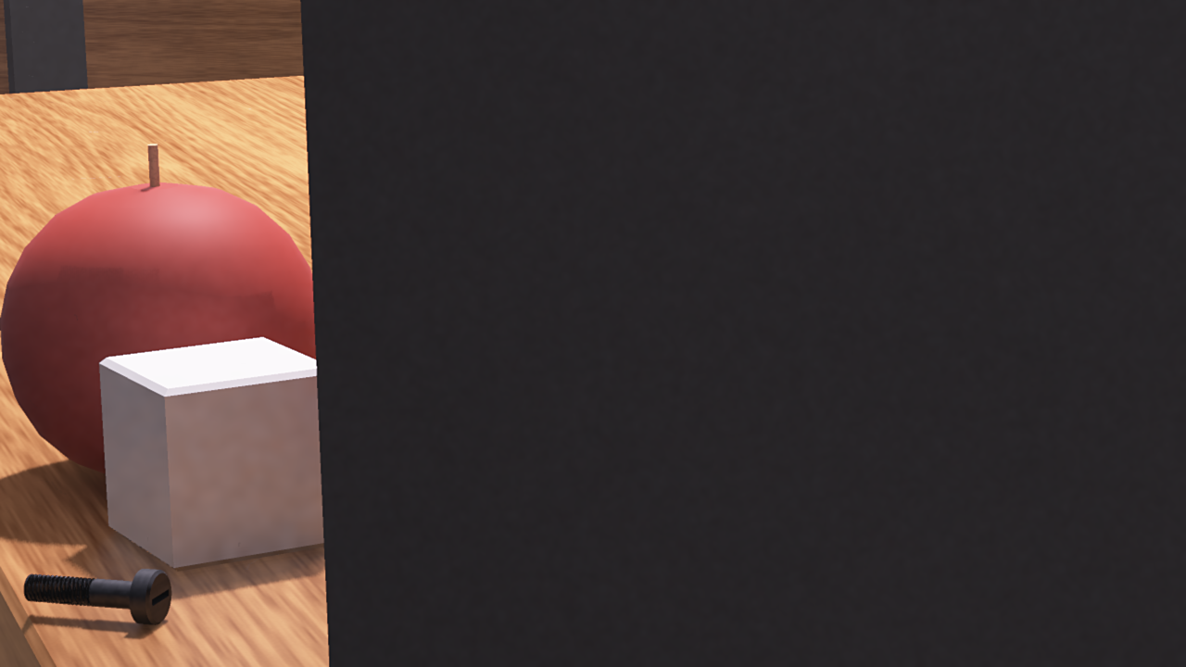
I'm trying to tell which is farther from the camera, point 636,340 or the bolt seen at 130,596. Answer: It would be the bolt seen at 130,596.
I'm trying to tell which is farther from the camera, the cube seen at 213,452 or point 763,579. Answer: It would be the cube seen at 213,452.
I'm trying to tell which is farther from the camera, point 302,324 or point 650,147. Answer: It would be point 302,324.
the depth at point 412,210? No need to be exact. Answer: Around 345 mm.
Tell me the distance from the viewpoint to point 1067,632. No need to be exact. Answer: Estimated at 308 mm.
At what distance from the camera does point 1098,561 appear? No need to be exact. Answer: I'd estimate 304 mm.
